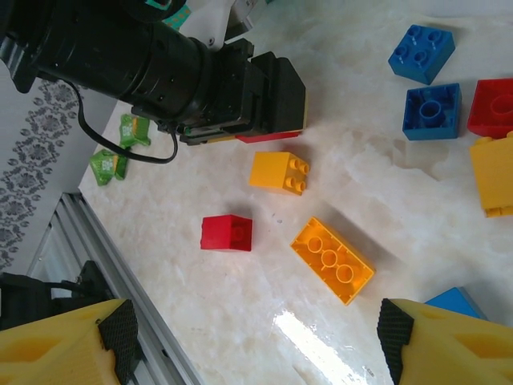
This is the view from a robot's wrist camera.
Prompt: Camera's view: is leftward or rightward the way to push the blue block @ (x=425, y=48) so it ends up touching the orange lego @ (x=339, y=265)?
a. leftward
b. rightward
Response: a. leftward

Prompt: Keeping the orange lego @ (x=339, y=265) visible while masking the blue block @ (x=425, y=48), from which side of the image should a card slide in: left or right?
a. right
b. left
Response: a. right

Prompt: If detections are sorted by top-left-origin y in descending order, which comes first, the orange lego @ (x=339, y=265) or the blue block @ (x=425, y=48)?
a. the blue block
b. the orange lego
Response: b. the orange lego

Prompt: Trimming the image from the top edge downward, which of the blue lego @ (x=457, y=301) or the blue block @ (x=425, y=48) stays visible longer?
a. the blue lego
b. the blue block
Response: a. the blue lego

